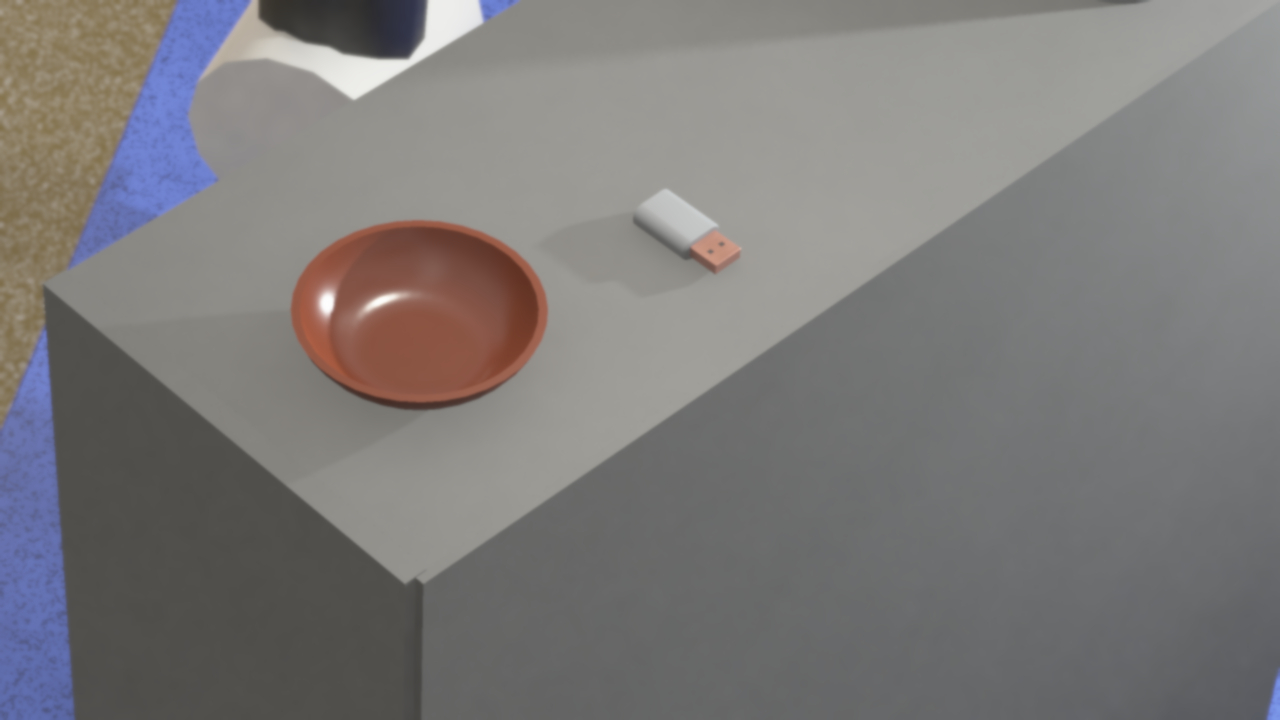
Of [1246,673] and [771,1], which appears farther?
[1246,673]

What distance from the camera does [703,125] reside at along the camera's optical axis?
1.481 metres

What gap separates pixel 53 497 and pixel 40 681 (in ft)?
0.385

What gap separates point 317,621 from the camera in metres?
1.386

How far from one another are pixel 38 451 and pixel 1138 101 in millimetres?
804

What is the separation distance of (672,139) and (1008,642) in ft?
1.009

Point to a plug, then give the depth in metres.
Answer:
(685,231), 1.431 metres

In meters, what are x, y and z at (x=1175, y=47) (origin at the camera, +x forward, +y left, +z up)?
(1.521, -0.188, 0.110)

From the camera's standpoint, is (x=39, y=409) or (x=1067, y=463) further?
(x=39, y=409)

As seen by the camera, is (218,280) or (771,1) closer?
(218,280)

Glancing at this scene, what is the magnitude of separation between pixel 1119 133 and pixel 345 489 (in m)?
0.322

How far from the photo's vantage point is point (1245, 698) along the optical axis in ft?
6.258

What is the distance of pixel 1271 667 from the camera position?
6.265 ft

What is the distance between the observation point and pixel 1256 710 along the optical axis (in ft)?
6.319

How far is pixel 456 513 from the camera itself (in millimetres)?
1351

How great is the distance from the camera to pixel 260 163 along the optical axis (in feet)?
4.782

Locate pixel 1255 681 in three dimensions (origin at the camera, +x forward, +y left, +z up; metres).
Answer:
(1.905, -0.270, -0.141)

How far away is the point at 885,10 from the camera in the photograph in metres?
1.527
